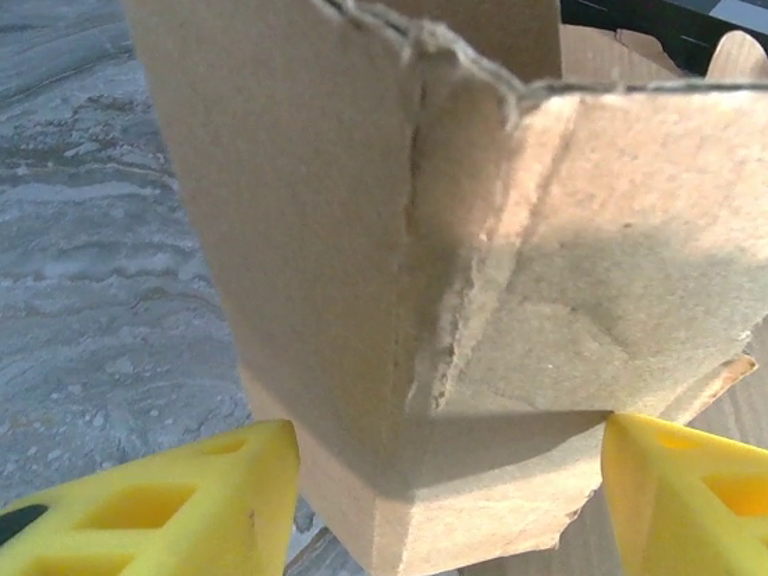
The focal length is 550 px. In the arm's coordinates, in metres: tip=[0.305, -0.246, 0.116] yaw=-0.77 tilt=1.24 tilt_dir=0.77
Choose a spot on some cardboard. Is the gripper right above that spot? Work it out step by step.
Cardboard: pixel (468, 262)
Spot straight below the gripper: (447, 448)
Gap right in the picture ≈ -0.001 m
Gap up in the picture ≈ -0.003 m
Picture right, in the arm's axes = (cos(yaw), sin(yaw)) = (cos(-0.77), sin(-0.77)) = (0.718, -0.696)
Picture up, in the arm's axes = (-sin(yaw), cos(yaw)) = (0.696, 0.718)
Move = gap right * picture right + gap up * picture up = -0.001 * (0.718, -0.696) + (-0.003) * (0.696, 0.718) = (-0.003, -0.001) m
Goal = tip + move = (0.305, -0.246) + (-0.003, -0.001) = (0.302, -0.247) m
Distance to move = sqrt((-0.003)^2 + (-0.001)^2) = 0.003 m
Lined up (within 0.02 m)? 0.003 < 0.02, so yes
